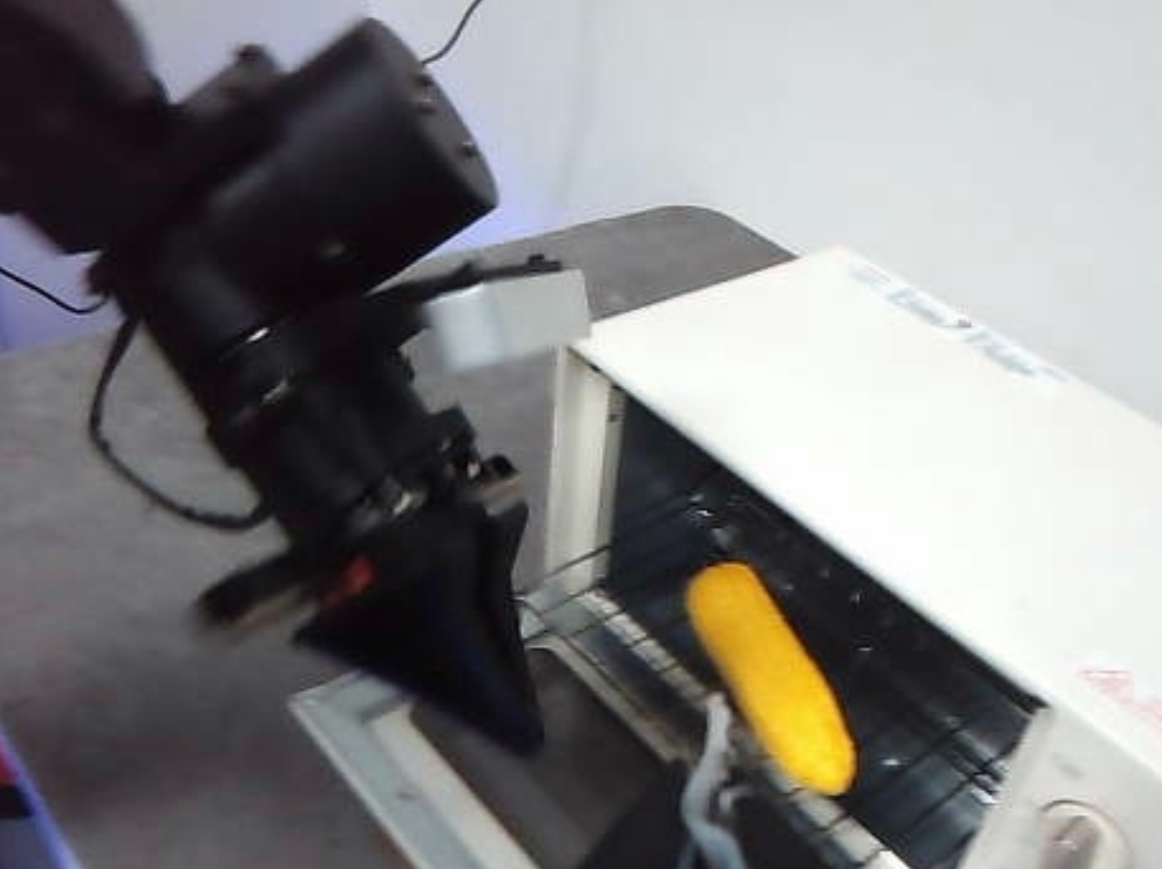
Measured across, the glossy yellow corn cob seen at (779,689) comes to 4.1 centimeters.
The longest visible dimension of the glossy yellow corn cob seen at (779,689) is 12.7 centimeters.
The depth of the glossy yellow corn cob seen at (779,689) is 51.7 centimeters.
